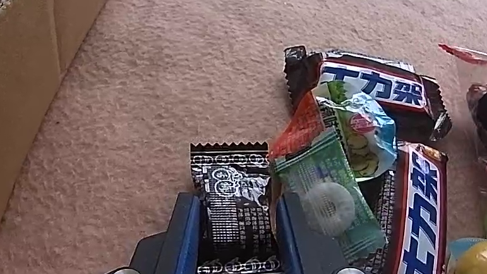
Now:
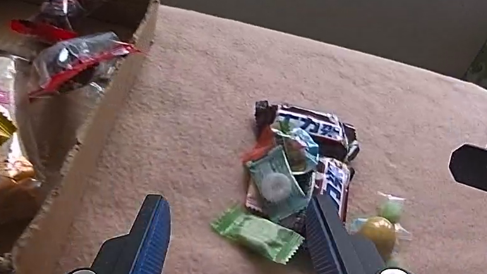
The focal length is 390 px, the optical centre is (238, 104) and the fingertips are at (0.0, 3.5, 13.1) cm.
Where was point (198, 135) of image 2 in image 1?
[190, 115]
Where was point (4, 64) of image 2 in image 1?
out of view
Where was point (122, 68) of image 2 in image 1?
[23, 2]
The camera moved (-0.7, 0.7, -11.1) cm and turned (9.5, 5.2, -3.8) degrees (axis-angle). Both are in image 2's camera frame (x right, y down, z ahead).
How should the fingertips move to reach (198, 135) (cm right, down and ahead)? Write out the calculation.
Match in image 1: (190, 115)
Lens distortion: small
With the camera's turn undone = (190, 115) rotated by (-9.5, -5.2, 3.8) degrees = (149, 177)
Shift in x = 149 - 198 = -49 px
Pixels from centre = 149 - 238 = -89 px
Depth = (focal length * move right - pixels from centre * move ahead) / shift = (390 * (-0.7) - (-89) * (-11.1)) / (-49) = (-273 - 987.9) / (-49) = -1260.9 / (-49) = 25.7 cm
Right of the camera = (x - centre x) * depth / focal length = (198 - 238) * 25.7 / 390 = -2.6 cm
Down from the camera = (y - centre y) * depth / focal length = (135 - 104) * 25.7 / 390 = 2.0 cm
From the fingertips = (right, down, depth) - fingertips = (-2.6, 2.0, 25.7) - (0.0, 3.5, 13.1) = (-2.6, -1.5, 12.6) cm
Would closing now pinch that exact spot? no
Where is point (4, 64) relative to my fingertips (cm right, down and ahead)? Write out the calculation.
Match in image 1: out of view, so can't triangulate
Estimated depth: about 20.5 cm
Right of the camera: about -14.2 cm
Down from the camera: about -2.4 cm
From the fingertips = (right, down, depth) - fingertips = (-14.2, -2.4, 20.5) - (0.0, 3.5, 13.1) = (-14.2, -5.9, 7.4) cm
Would closing now pinch that exact spot? no
